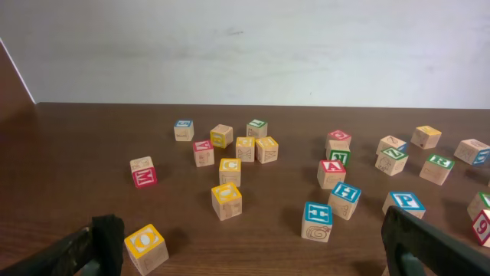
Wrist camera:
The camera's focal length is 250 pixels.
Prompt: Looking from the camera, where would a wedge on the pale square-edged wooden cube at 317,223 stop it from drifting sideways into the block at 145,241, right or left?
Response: Left.

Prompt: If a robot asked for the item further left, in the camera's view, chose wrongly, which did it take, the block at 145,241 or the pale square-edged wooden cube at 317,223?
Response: The pale square-edged wooden cube.

